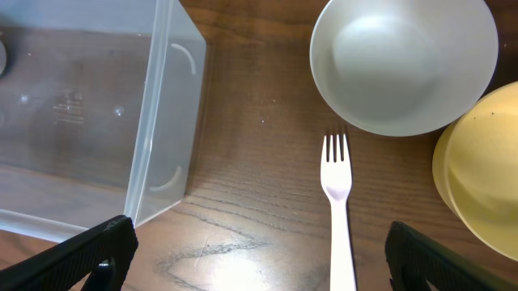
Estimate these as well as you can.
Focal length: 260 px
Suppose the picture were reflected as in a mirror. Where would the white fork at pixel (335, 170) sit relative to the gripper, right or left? left
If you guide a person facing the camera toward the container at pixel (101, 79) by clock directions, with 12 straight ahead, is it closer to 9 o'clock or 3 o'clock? 3 o'clock
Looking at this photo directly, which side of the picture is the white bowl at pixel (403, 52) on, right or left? right
